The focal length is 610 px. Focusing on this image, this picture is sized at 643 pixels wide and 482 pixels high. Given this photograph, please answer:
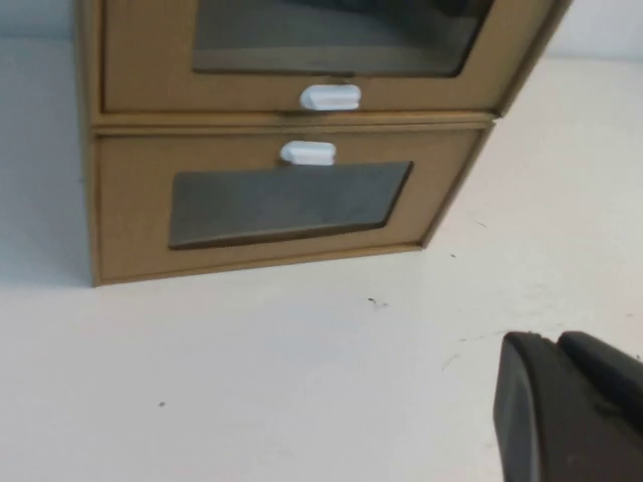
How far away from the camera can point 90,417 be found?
0.34 metres

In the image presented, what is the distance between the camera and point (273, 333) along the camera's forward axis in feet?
1.30

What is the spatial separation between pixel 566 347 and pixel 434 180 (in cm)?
31.9

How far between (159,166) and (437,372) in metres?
0.22

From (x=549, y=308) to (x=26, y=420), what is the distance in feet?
1.15

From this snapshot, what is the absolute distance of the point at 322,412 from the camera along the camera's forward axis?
1.196 feet

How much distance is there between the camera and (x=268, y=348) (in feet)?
1.27

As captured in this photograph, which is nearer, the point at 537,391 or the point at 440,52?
the point at 537,391

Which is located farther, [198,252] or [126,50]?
[198,252]

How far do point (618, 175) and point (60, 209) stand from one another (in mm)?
487

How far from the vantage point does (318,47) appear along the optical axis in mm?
312

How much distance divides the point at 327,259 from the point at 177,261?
10.9 cm

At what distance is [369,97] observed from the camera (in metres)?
0.35

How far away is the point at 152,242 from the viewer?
1.239 feet

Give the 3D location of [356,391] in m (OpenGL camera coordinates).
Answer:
(0.020, -0.089, -0.378)

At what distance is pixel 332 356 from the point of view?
0.39 metres

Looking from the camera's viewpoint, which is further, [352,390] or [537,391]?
[352,390]

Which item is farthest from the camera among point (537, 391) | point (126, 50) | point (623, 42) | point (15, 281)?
point (623, 42)

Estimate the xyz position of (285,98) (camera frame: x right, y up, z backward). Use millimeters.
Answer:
(-20, 80, -328)

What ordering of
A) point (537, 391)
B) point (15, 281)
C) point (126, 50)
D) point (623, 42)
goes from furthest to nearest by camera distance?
point (623, 42) > point (15, 281) > point (126, 50) > point (537, 391)

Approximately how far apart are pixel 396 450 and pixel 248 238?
162 millimetres

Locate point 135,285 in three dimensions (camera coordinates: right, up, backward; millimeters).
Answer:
(-123, -25, -401)

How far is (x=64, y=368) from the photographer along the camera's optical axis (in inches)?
14.03
